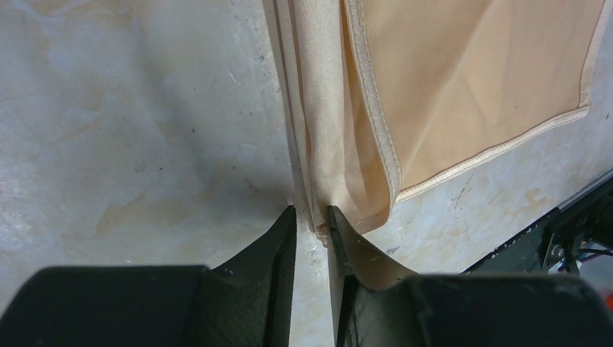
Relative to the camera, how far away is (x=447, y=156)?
0.641 feet

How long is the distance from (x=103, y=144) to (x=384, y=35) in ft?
0.39

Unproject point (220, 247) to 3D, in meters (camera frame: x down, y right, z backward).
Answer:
(0.034, -0.041, -0.142)

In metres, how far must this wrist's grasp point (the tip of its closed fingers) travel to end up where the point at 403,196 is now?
0.07

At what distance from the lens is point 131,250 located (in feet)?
0.40

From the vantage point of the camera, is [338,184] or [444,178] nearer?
[338,184]

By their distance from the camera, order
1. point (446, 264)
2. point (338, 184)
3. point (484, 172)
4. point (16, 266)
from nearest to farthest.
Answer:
point (16, 266)
point (338, 184)
point (484, 172)
point (446, 264)

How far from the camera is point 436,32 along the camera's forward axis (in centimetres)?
15.1

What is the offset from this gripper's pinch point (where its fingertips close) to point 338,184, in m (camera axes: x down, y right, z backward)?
(-0.014, 0.013, -0.006)

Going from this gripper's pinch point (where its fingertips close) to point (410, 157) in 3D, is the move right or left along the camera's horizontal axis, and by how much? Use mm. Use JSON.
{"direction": "right", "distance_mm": 56}

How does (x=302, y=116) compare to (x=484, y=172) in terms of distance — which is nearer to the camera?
(x=302, y=116)

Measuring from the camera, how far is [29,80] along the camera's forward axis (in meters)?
0.09

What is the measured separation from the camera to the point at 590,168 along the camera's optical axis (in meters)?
0.33

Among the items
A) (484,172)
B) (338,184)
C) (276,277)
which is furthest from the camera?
(484,172)

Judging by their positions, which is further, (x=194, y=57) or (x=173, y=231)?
(x=173, y=231)

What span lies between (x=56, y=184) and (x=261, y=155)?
0.07m

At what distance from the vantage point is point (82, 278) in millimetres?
33

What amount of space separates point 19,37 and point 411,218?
0.656 ft

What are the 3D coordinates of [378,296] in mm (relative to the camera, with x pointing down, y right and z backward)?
(17, 9, -42)

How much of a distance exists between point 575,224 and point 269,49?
0.39 meters

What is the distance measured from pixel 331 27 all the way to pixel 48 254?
0.13 m

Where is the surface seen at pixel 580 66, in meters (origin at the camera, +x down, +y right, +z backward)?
(-0.079, 0.199, -0.228)

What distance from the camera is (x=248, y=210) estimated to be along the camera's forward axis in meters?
0.14

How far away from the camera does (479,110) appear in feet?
0.63

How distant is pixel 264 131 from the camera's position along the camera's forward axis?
129 millimetres

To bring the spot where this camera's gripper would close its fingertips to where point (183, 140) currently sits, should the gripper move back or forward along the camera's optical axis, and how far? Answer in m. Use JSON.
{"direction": "back", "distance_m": 0.035}

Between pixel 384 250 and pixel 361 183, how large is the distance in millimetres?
64
